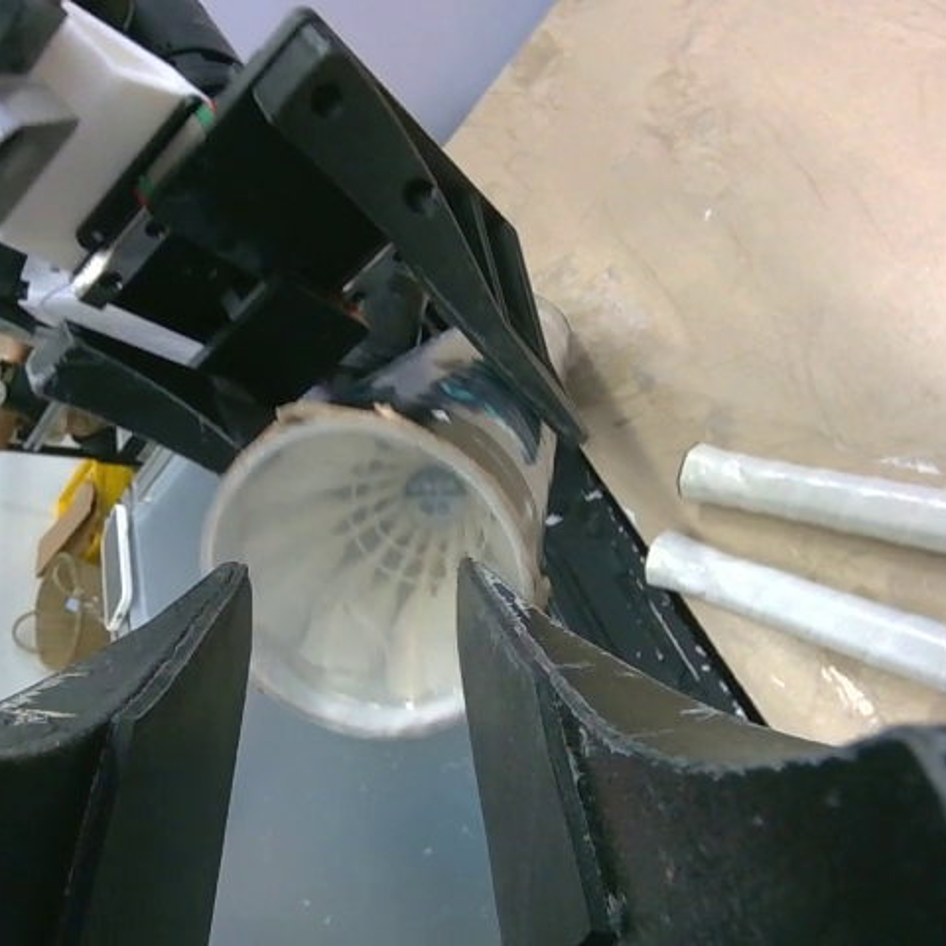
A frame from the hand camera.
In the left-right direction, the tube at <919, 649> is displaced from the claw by 22 cm right.
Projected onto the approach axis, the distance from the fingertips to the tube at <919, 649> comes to 6 cm.
